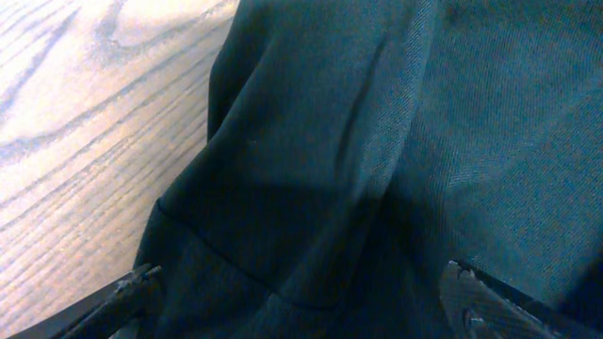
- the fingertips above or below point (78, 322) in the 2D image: above
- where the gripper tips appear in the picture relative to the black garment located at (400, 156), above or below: below
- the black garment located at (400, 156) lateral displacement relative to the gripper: right by 4 cm
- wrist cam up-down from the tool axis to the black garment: up by 2 cm
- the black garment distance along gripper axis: 5 cm
